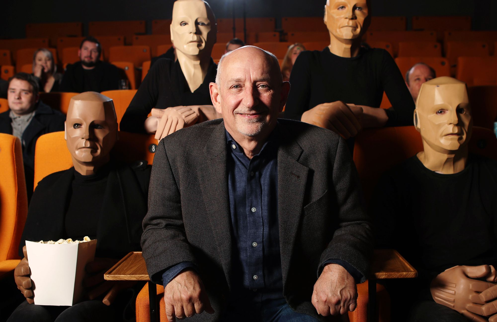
The distance from the white popcorn box located at (58, 270) to the blazer lapel located at (218, 195) is 0.5 m.
Looking at the navy blue linen shirt and the beige plastic mask located at (91, 130), the camera sits closer to the navy blue linen shirt.
From where the picture was taken, the white popcorn box is about 1.7 m away.
In this image, the depth of the spot at pixel (41, 198) is roughly 2.0 m.
Comparing the blazer lapel located at (218, 195) with the spot at pixel (437, 193), the nearer to the camera is the blazer lapel located at (218, 195).
The distance between the camera and the spot at pixel (190, 70) comes out to 2.2 m.
